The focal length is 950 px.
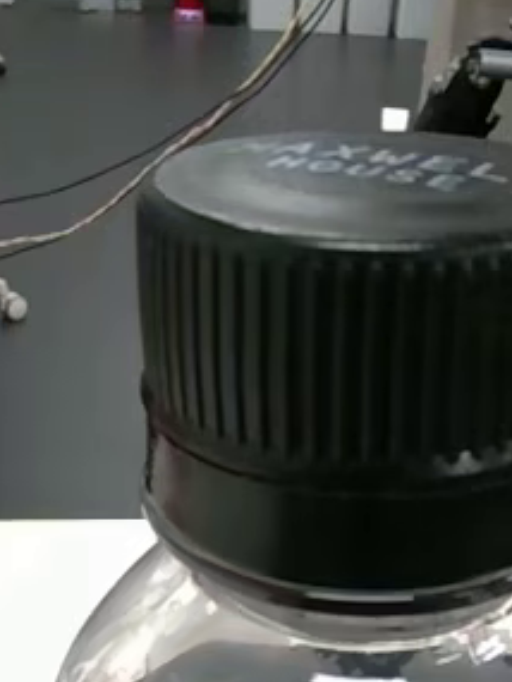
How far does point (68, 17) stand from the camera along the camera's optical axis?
20.390 feet

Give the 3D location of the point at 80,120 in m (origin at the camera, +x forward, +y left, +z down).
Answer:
(4.117, 0.704, -0.874)

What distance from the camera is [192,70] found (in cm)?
506.1

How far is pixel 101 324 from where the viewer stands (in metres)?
2.425

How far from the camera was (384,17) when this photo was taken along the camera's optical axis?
19.755 ft

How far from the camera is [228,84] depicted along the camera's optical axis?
483.1 centimetres

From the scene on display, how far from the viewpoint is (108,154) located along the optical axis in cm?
373.2

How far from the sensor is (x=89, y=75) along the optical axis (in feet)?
15.986

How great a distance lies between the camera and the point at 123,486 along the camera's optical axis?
1.800 meters

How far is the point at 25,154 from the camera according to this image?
144.88 inches

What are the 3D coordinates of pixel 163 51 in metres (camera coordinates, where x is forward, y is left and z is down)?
(5.453, 0.478, -1.527)
